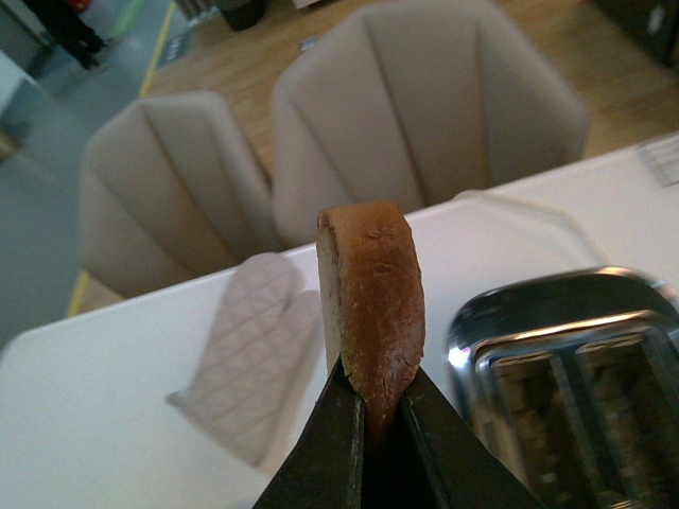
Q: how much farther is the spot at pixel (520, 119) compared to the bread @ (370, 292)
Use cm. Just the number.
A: 55.3
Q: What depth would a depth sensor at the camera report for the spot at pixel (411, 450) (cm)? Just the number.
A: 7.5
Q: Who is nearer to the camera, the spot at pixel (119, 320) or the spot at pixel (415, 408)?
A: spot at pixel (415, 408)
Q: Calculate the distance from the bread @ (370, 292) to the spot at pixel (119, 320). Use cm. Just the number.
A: 75.6
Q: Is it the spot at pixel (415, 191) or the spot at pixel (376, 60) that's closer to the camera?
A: spot at pixel (376, 60)
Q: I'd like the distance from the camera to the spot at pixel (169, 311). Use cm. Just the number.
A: 69.2
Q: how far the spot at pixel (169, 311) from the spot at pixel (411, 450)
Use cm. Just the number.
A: 68.5
